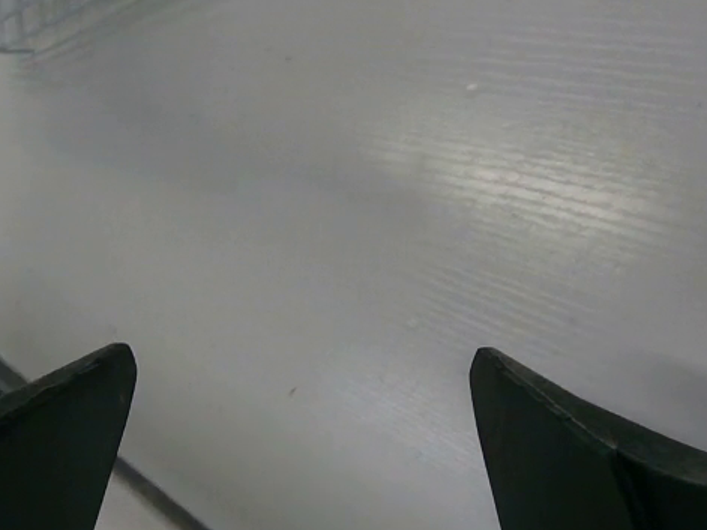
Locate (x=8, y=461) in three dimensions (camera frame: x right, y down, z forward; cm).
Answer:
(-5.4, 3.1, 8.8)

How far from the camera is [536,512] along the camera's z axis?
104 mm

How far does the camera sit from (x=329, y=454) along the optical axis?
11.89 inches

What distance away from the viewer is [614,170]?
0.23m

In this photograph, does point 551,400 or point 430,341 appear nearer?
point 551,400

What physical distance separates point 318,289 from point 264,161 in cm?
7.9

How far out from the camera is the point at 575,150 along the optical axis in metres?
0.24

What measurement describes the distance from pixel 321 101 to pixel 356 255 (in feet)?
0.27

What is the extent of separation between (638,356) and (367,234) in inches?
5.10

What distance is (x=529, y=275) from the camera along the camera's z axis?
0.811 ft

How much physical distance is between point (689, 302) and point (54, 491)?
0.21m

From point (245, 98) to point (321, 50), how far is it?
0.06 m

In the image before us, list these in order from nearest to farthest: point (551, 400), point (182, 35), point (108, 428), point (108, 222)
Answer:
point (551, 400), point (108, 428), point (182, 35), point (108, 222)

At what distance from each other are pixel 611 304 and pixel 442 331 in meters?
0.07

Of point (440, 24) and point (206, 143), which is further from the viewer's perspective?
point (206, 143)

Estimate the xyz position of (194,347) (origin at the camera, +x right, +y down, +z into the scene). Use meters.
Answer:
(-0.098, 0.051, 0.357)

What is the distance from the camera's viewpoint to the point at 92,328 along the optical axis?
41.6 cm

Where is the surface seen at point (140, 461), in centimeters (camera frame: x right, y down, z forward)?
(-14.5, 13.3, 38.7)

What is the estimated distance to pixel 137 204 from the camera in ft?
1.27

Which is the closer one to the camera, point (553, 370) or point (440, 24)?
point (553, 370)

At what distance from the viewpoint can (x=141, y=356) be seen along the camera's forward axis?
1.263 ft

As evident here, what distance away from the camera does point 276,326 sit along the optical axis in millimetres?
321

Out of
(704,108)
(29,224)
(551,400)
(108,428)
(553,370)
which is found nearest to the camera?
(551,400)
